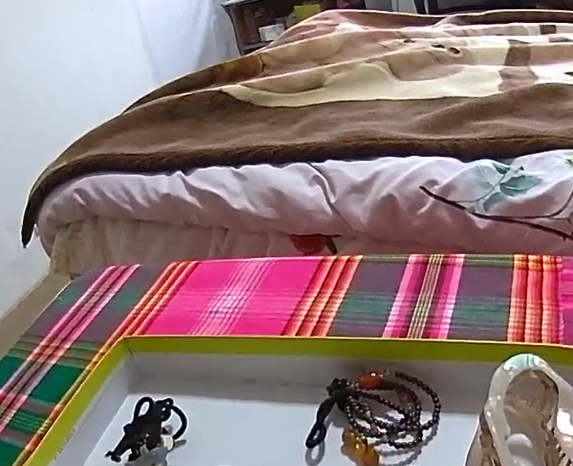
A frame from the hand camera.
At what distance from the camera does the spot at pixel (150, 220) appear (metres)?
approximately 0.784 m
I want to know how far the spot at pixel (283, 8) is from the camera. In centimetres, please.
approximately 257.0 cm
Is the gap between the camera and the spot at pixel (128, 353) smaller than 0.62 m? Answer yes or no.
yes
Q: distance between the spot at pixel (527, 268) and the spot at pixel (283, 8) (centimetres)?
approximately 254.6 cm
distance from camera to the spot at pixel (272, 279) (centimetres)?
approximately 39.6 cm
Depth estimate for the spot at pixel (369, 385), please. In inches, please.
approximately 10.0 in
